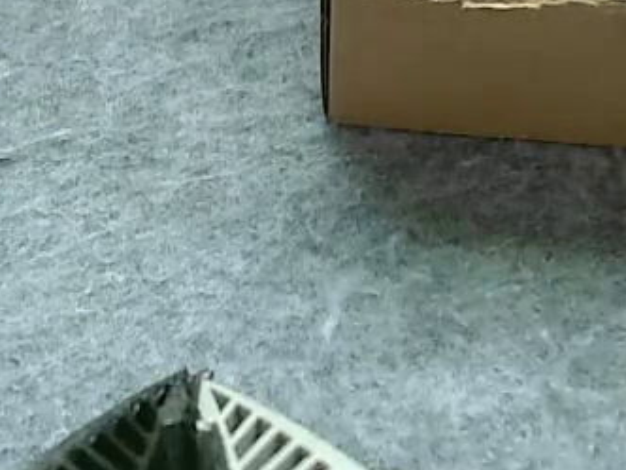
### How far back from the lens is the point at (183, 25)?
219 millimetres

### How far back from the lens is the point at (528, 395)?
173 millimetres

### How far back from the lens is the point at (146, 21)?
220 millimetres

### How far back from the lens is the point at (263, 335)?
180 millimetres

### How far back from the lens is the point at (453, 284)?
184 millimetres

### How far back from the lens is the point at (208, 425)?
119 millimetres

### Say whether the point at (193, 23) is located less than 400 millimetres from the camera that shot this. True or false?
True

